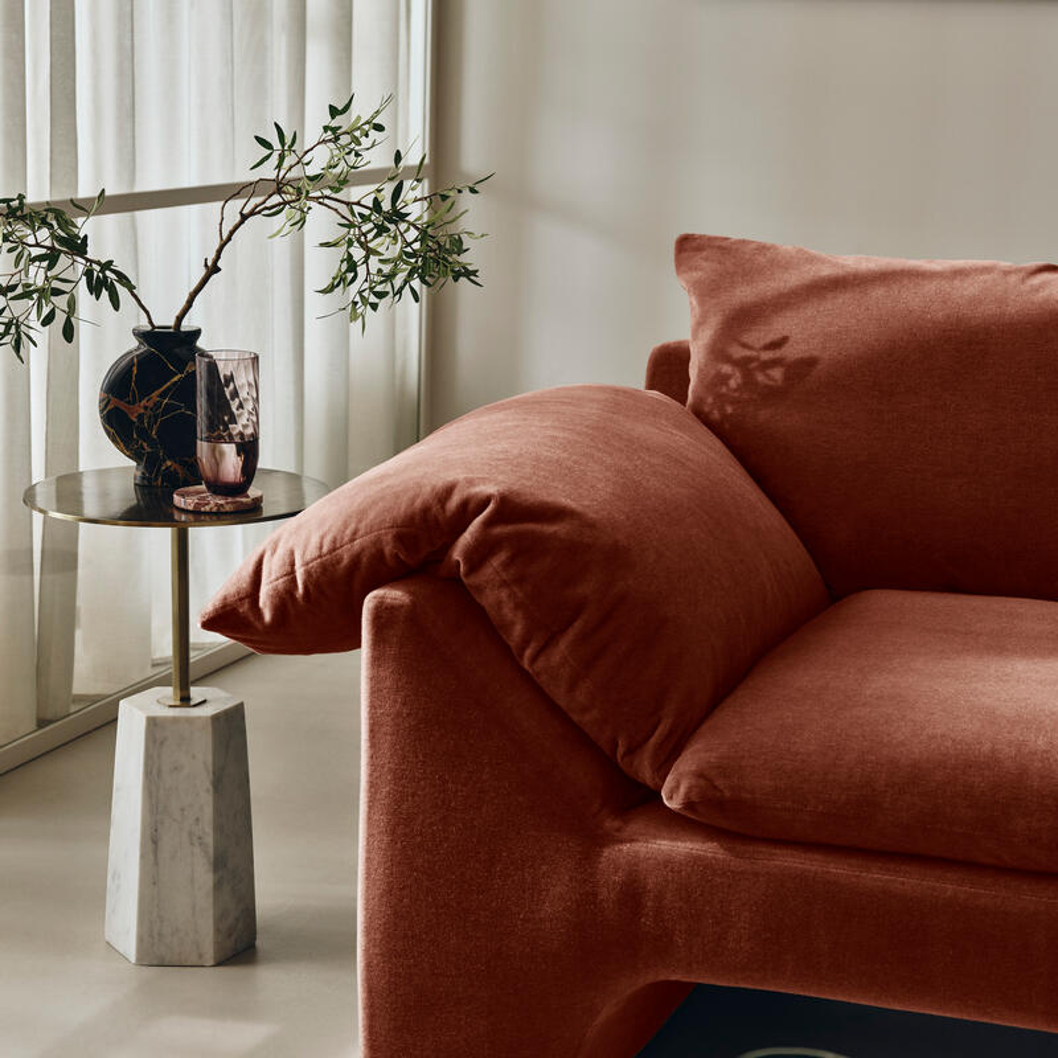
The small round coaster is at a depth of 2.56 m.
Measured from the camera, the spot at pixel (39, 530) is 3.23 m away.
The black marble vase near (155, 406) appears at a camera distance of 2.62 m.
Of the two, the round tabletop near (158, 501) and the spot at pixel (302, 605), the farther is the round tabletop near (158, 501).
From the black marble vase near (155, 406) to the small round coaster near (213, 501) it is 0.15 m.
Seen from the camera, the side table lies at a depth of 2.55 m.
